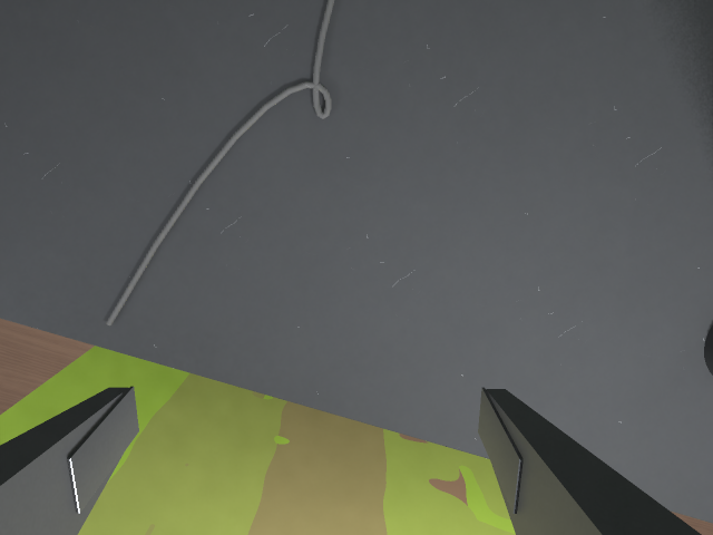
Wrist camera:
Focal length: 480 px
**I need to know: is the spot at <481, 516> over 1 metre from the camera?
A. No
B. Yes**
A

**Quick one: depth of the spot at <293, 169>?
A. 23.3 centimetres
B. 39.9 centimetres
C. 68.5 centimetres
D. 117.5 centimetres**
B

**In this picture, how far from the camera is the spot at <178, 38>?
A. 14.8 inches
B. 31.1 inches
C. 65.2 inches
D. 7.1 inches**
A

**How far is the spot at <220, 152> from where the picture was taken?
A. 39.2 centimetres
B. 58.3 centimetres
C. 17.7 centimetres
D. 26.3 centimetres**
A

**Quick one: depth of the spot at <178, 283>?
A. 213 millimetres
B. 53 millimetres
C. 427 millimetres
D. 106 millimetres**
C

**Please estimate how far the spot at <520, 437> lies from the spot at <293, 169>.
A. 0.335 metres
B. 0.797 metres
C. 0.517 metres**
A

